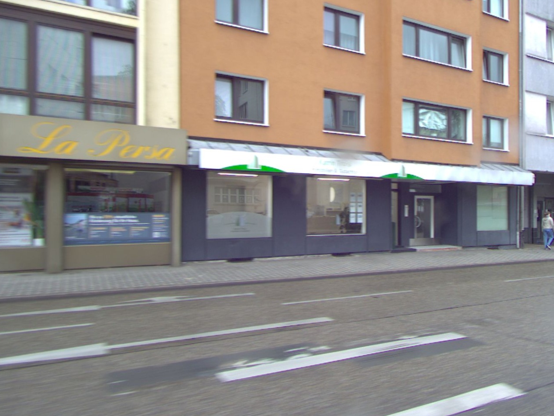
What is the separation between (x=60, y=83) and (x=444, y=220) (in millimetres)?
14289

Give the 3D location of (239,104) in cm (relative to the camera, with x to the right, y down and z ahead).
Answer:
(-113, -304, 1328)

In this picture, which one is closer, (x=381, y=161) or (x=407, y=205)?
(x=381, y=161)

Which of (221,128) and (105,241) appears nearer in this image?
(105,241)

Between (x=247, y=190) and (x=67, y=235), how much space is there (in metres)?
8.12

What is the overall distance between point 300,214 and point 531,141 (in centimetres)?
1215

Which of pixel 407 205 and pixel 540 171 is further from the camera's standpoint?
pixel 540 171

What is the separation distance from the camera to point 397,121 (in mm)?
14770

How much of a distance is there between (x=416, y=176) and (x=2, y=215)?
13.3 metres

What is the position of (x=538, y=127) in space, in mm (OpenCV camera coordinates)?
(12112, -3595, 18825)

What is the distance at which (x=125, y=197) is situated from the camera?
56.7 feet

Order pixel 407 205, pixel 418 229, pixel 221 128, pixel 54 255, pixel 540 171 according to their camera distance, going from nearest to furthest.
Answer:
pixel 54 255 → pixel 221 128 → pixel 407 205 → pixel 418 229 → pixel 540 171

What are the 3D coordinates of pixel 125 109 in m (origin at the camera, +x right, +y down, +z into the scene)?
(-4.07, -2.58, 12.16)

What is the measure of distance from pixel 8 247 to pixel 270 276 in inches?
244

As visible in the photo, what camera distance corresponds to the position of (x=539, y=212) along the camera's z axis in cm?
2190

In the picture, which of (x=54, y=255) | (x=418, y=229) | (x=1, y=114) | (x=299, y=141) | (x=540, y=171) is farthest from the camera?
(x=540, y=171)

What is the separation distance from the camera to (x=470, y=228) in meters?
17.2

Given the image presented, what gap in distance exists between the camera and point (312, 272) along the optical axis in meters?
11.5

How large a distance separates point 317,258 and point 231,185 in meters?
6.55

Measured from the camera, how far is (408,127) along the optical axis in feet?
50.5

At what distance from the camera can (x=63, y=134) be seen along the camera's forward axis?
1050 centimetres

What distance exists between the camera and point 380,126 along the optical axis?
15.1 meters

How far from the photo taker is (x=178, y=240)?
12.4 metres
